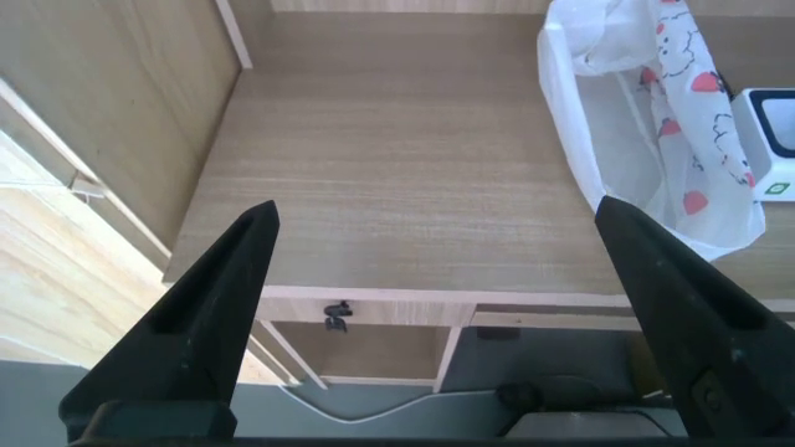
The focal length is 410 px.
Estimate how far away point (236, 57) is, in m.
0.574
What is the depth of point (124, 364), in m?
0.074
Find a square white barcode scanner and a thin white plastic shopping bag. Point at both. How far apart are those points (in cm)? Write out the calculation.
Square white barcode scanner: pixel (763, 106), depth ~ 45.2 cm
Thin white plastic shopping bag: pixel (630, 80), depth ~ 55.4 cm
Offset across the image ~ 11.0 cm
Depth offset = 55.4 - 45.2 = 10.2 cm
Distance = sqrt(offset across the image**2 + depth offset**2) = sqrt(11.0**2 + 10.2**2) = 15.0 cm
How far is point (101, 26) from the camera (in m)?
0.342
